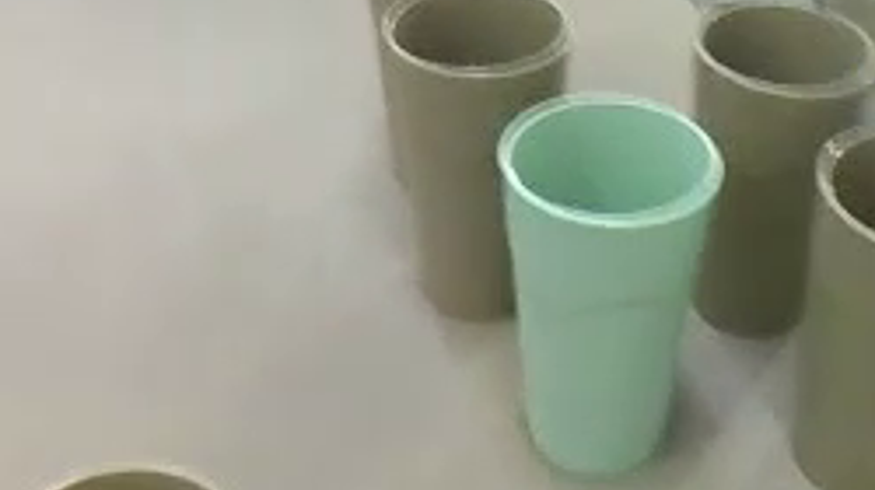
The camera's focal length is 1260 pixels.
Question: Suppose this picture is shown in a mirrored, selfie-style preview. Does the mint cup at pixel [610, 176] appear on the right or left side of the brown cup at pixel [789, 71]?
a: right
b: left
Answer: a

Question: If you covered the half of the photo that does show the brown cup at pixel [789, 71], which half would stay visible, left or right?
a: left
b: right
Answer: a

Question: Reading the picture upward from its lower edge, which comes last, the mint cup at pixel [610, 176] or the brown cup at pixel [789, 71]?
a: the brown cup
b: the mint cup
Answer: a

